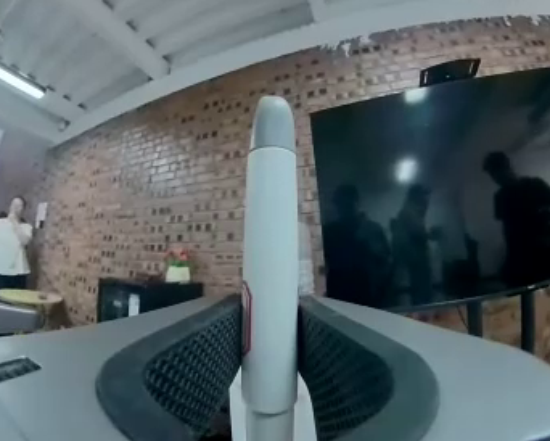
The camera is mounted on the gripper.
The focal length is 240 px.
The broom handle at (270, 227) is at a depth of 10 cm.
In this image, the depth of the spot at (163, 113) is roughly 176 cm.
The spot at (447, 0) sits 105 cm from the camera.
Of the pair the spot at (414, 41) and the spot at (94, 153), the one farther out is the spot at (94, 153).
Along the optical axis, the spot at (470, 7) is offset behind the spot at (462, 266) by 35 cm.
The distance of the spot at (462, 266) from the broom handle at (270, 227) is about 79 cm.
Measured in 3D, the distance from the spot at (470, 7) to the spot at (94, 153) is 348 cm.
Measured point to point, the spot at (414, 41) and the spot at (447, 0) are 55 cm apart.
